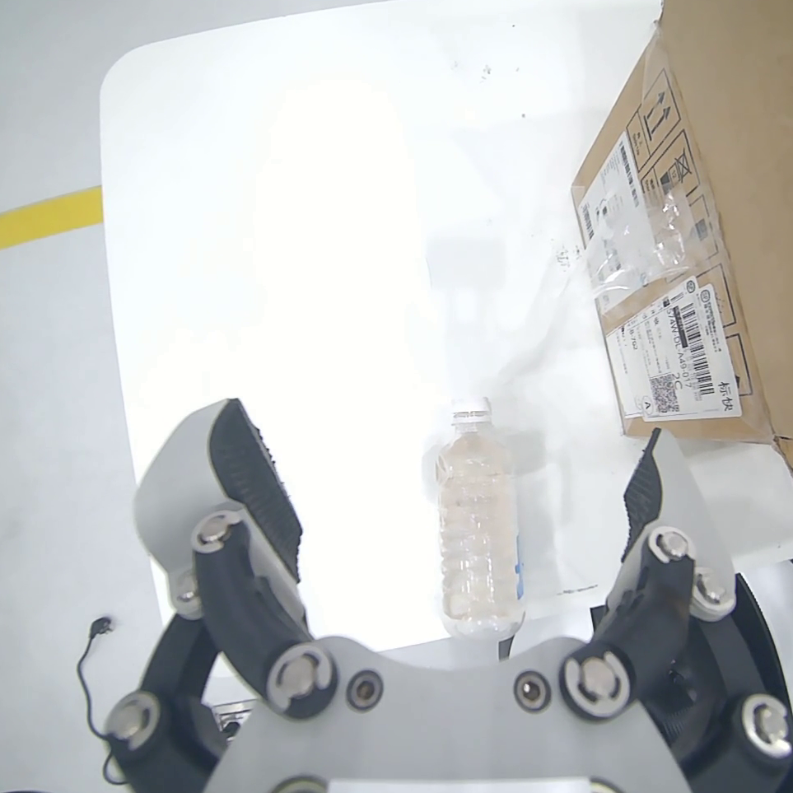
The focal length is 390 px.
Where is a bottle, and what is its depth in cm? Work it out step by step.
Location: (483, 604)
Opposite edges: (474, 399), (484, 638)
Span in pixels = sqrt((484 - 474)**2 + (638 - 399)**2) = 239 px
Real span ~ 17.7 cm
Depth = focal length * real span / span in pixels = 390 * 17.7 / 239 = 28.9 cm
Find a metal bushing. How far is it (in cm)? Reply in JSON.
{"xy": [132, 721], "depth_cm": 6.2}
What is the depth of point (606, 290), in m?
0.329
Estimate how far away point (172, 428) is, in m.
0.332
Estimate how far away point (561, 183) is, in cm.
35.7
